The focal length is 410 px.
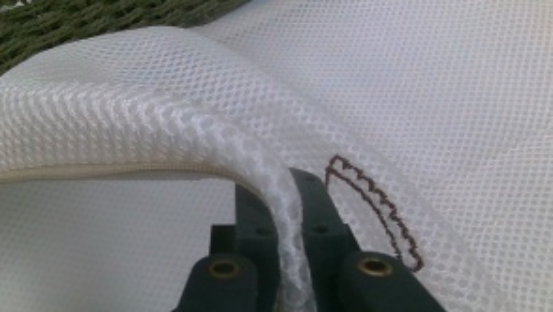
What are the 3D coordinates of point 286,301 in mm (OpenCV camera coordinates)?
(2, 30, 82)

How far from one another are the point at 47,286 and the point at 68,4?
15.7 cm

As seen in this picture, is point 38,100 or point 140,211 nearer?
point 38,100

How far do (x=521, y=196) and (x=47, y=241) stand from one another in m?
0.252

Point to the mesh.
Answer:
(151, 113)

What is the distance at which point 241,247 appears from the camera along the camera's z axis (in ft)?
0.267

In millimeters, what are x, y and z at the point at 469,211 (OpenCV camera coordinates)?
(98, 29, 218)

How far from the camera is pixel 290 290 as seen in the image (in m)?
0.083

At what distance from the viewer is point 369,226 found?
0.499 ft

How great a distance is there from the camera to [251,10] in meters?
0.302

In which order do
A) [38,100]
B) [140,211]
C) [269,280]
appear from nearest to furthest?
[269,280] < [38,100] < [140,211]

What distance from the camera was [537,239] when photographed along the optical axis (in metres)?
0.209

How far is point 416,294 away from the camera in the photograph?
2.56 inches

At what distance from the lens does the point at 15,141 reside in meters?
0.109

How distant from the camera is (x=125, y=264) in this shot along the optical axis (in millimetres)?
204

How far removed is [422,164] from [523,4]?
145mm

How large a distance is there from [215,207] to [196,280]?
0.507 ft

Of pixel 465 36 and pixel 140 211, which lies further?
pixel 465 36
